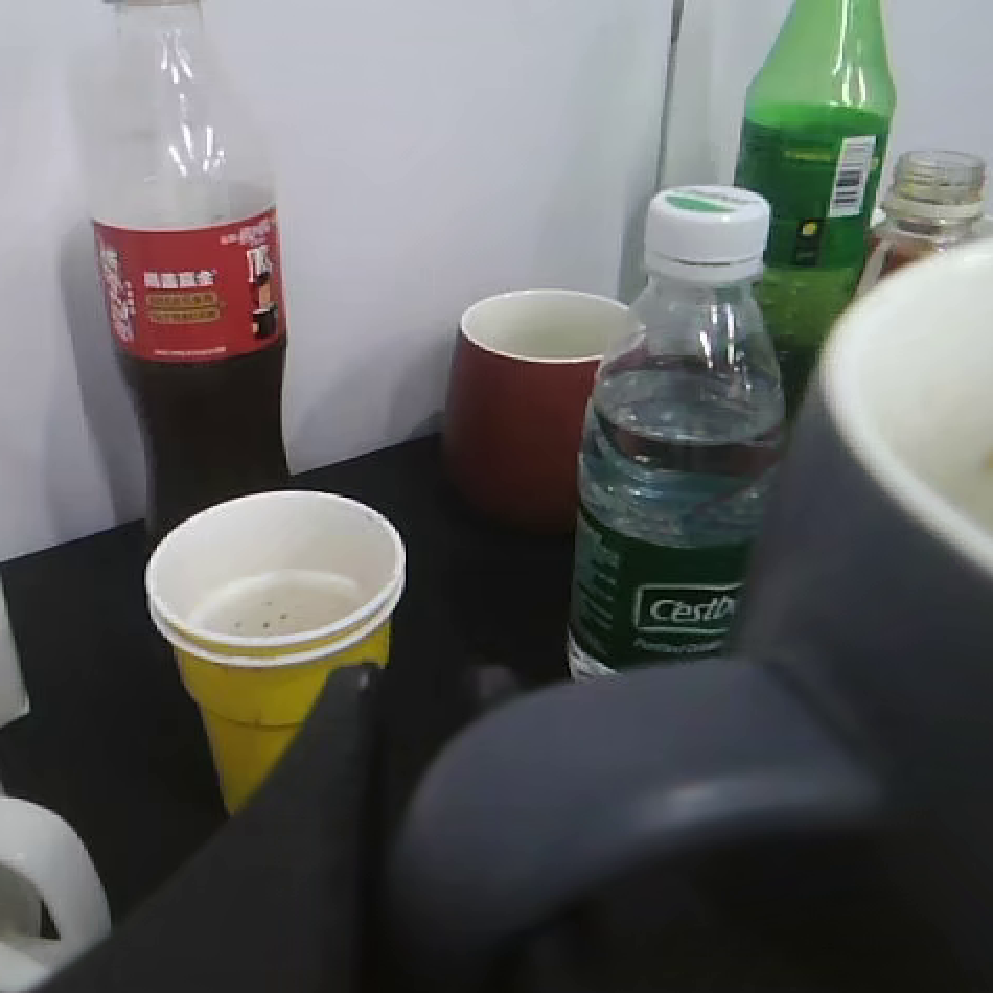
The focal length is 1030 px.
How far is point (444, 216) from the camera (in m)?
0.45
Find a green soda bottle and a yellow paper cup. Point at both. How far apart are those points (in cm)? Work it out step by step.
Green soda bottle: at (820, 109), depth ≈ 40.6 cm
Yellow paper cup: at (276, 586), depth ≈ 30.6 cm
Gap across the image ≈ 26.7 cm
Depth gap = 40.6 − 30.6 = 10.0 cm
Total distance = √(gap across the image² + depth gap²) = √(26.7² + 10.0²) = 28.5 cm
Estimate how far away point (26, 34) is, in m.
0.35
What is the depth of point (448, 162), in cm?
43.9
